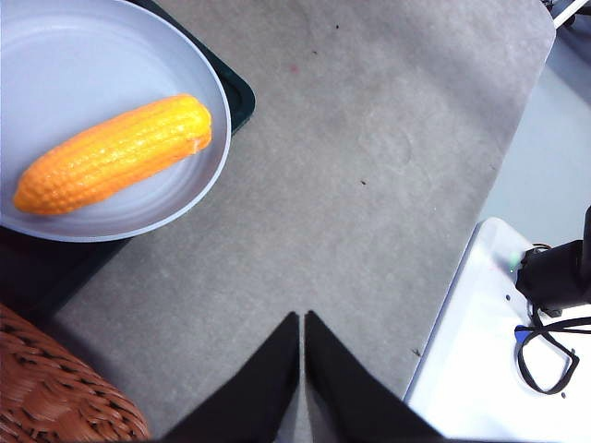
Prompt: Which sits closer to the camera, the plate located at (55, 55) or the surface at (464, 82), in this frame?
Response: The plate located at (55, 55).

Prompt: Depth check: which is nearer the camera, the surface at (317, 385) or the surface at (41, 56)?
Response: The surface at (317, 385).

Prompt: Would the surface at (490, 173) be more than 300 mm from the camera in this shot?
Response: Yes.

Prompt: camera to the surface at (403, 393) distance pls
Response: About 352 mm.

